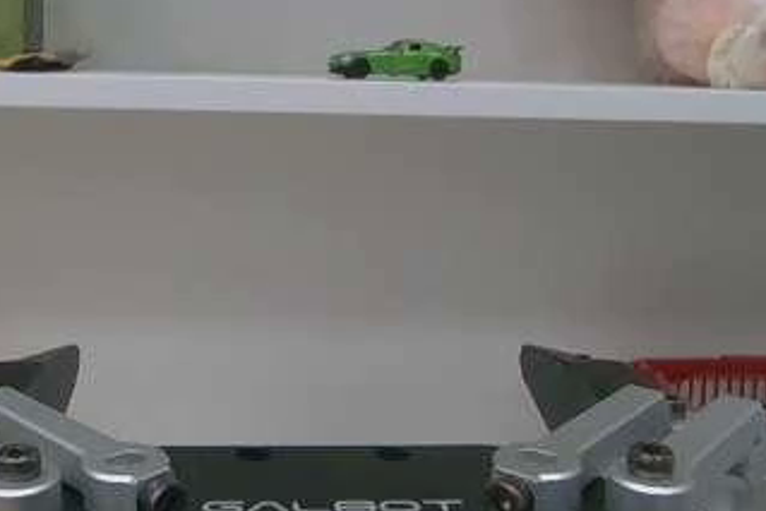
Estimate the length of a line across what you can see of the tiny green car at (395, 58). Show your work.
Real size ≈ 7.8 cm
Edges: (332, 57), (459, 60)
Apparent size = √((459 - 332)² + (60 - 57)²) = 127 px
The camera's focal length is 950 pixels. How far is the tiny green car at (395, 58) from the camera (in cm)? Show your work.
Distance = focal length · real size / apparent size = 950 · 7.8 / 127 = 58.3 cm
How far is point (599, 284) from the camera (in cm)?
78.0
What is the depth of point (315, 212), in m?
0.767
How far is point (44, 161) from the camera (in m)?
0.757
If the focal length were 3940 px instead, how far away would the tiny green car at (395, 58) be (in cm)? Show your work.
Distance = focal length · real size / apparent size = 3940 · 7.8 / 127 = 242.0 cm
